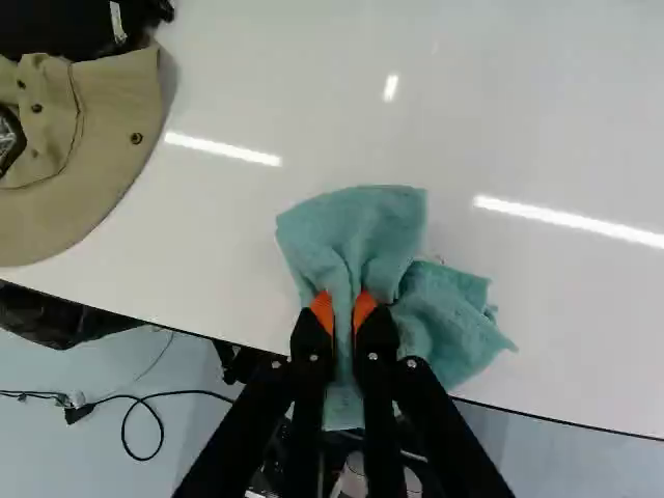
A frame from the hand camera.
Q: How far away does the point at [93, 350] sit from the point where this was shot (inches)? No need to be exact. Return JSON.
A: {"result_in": 41}
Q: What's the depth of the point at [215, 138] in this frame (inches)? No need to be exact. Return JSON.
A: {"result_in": 9}
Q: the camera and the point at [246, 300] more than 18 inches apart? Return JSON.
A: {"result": false}
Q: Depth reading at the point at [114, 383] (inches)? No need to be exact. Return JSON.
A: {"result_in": 40}
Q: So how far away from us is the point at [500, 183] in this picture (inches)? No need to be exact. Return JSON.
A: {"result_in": 8}
